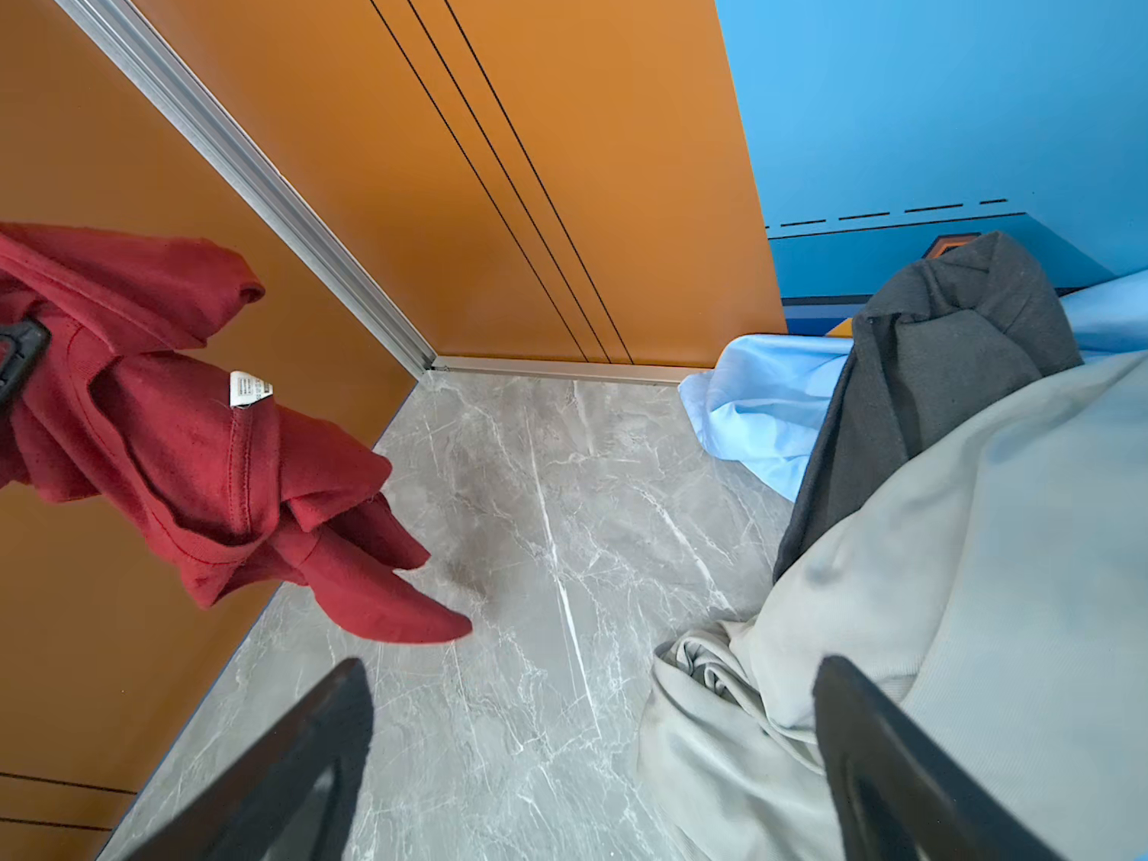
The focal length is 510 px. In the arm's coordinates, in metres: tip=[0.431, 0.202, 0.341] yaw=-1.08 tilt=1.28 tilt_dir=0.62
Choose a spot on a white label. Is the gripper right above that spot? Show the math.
White label: at (249, 387)
Going straight down, the gripper lands at: (818, 853)
Error right in the image ~ -0.222 m
Error up in the image ~ 0.181 m
Image right, in the arm's axes = (cos(yaw), sin(yaw)) = (cos(-1.08), sin(-1.08)) = (0.471, -0.882)
Image up, in the arm's axes = (-sin(yaw), cos(yaw)) = (0.882, 0.471)
Move = error right * image right + error up * image up = -0.222 * (0.471, -0.882) + 0.181 * (0.882, 0.471) = (0.055, 0.281) m
Target = tip + move = (0.431, 0.202) + (0.055, 0.281) = (0.486, 0.483) m
Distance to move = sqrt(0.055**2 + 0.281**2) = 0.286 m
Lined up (within 0.02 m)? 0.286 >= 0.02, so no
